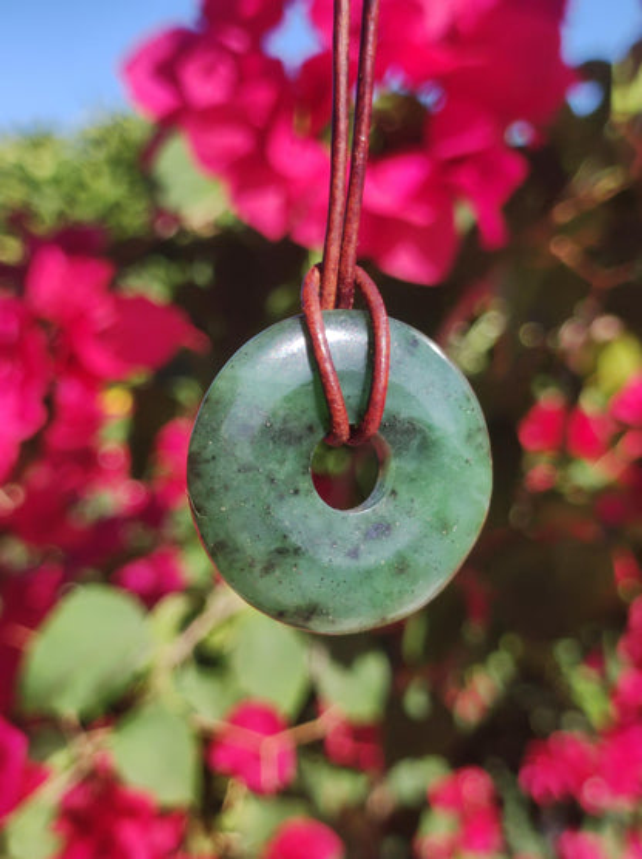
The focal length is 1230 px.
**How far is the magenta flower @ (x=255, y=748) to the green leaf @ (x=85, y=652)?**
3.7 inches

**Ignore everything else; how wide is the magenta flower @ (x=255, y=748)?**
1.4 inches

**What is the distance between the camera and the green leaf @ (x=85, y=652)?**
16.2 inches

